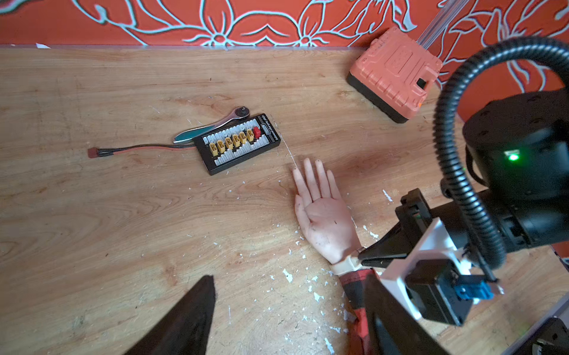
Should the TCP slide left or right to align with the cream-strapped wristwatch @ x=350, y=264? right
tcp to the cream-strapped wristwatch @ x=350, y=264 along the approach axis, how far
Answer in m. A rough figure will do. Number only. 0.15
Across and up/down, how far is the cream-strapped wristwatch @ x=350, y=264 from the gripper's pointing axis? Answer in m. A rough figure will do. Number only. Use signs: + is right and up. 0.10, -0.17
